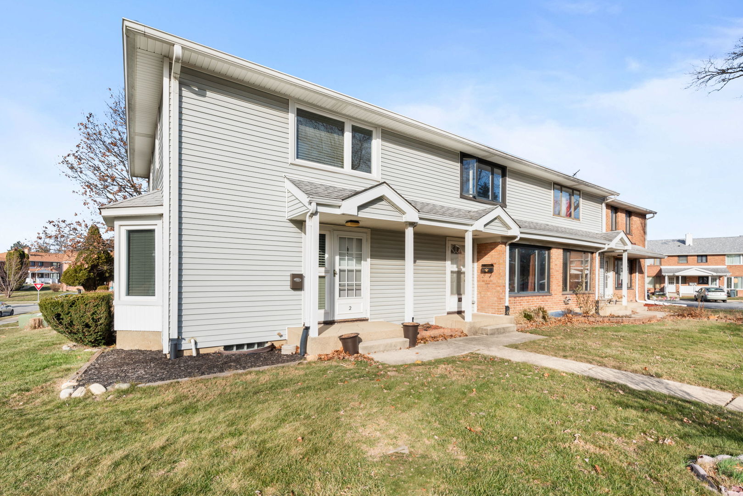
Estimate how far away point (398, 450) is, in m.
3.297
